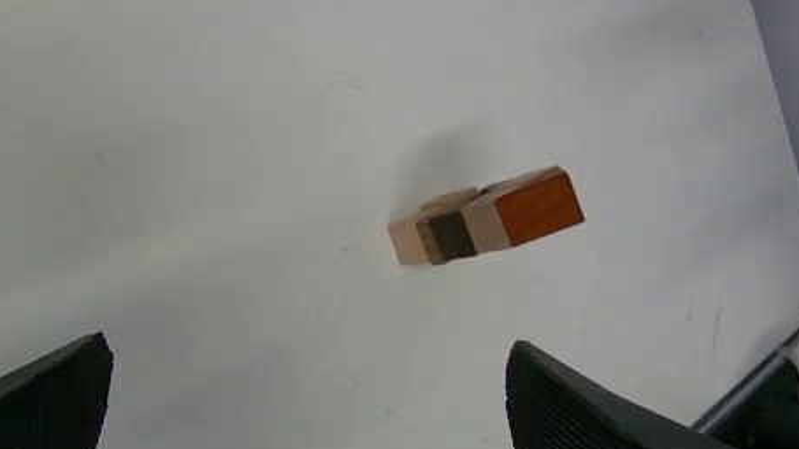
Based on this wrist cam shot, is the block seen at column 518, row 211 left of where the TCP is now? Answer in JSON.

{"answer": false}

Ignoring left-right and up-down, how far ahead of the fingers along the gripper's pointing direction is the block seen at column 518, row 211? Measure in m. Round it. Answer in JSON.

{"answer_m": 0.19}

